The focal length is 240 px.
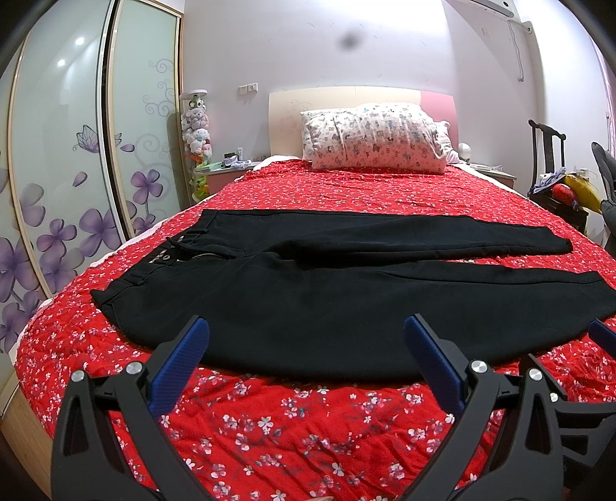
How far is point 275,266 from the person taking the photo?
1.030ft

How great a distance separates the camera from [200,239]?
0.416m

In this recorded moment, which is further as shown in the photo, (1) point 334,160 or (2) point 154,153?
(2) point 154,153

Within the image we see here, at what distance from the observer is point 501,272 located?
26.7cm

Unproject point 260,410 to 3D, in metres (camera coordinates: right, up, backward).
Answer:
(-0.032, -0.108, -0.133)

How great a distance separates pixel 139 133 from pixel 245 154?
0.911m

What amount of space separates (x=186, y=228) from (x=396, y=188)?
26.09 inches

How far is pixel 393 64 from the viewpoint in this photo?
1.307 meters

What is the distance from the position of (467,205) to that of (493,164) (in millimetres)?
1536

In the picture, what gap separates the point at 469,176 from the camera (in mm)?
1017

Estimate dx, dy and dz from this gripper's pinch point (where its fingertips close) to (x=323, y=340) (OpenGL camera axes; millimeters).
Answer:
(14, -43, -68)

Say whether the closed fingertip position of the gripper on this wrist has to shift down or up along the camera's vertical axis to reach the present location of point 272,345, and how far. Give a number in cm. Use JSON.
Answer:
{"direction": "down", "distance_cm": 4.5}

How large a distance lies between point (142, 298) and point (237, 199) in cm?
53.7

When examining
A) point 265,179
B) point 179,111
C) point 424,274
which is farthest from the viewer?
point 179,111

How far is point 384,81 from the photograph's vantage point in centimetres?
139.3

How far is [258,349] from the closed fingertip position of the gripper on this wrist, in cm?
8.1

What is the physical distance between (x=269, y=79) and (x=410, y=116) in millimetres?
1219

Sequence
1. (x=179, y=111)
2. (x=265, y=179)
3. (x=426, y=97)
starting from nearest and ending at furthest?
(x=265, y=179)
(x=426, y=97)
(x=179, y=111)

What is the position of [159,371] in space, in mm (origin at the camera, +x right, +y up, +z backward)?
(-52, -42, -64)

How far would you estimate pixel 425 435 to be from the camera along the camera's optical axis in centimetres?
10.1

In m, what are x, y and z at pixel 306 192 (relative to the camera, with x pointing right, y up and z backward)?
(-0.003, 0.192, -0.753)

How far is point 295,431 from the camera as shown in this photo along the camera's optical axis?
11.8 cm

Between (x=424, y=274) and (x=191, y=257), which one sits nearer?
(x=424, y=274)

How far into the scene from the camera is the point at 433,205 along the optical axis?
1.908ft

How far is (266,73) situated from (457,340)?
6.747ft

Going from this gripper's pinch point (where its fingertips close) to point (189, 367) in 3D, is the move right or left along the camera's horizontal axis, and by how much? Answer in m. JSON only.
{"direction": "left", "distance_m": 0.051}

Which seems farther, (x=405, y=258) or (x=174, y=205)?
(x=174, y=205)
